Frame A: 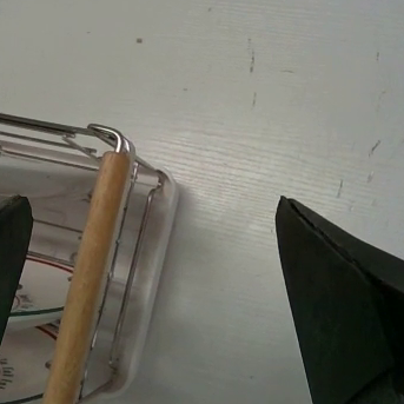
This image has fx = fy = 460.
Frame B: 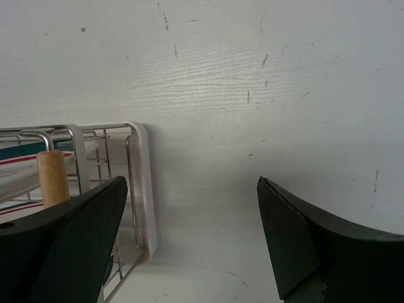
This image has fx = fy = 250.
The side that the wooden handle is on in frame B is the left.
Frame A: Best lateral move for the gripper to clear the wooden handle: right.
